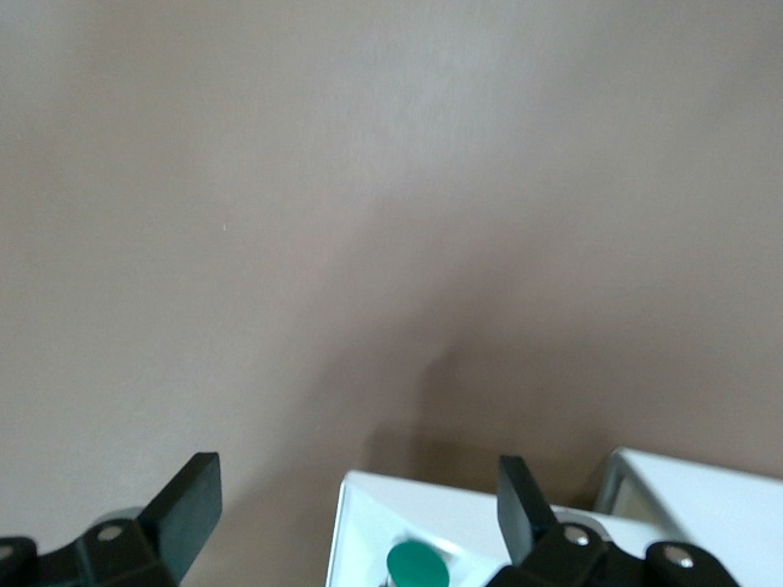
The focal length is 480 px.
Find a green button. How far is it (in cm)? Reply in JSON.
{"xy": [414, 565], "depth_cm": 28.9}
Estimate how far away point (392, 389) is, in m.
0.354
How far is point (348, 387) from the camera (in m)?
0.355
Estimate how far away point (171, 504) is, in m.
0.118
